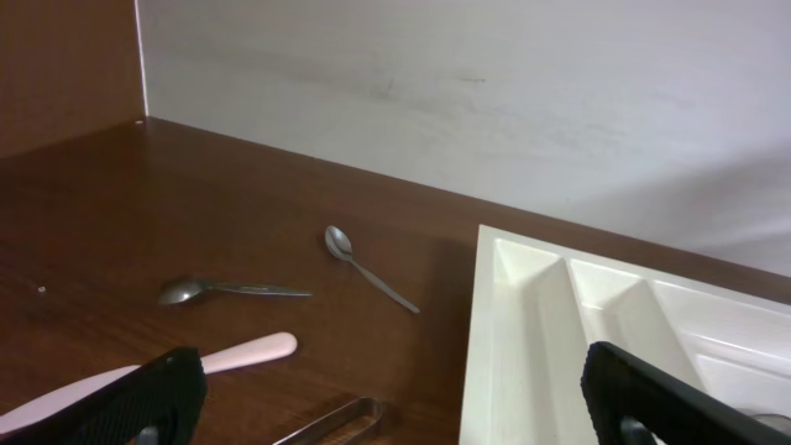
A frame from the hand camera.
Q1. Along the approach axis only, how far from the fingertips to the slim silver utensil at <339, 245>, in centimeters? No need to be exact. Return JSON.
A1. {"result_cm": 31}

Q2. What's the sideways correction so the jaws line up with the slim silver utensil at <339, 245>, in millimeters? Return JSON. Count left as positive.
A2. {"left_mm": 63}

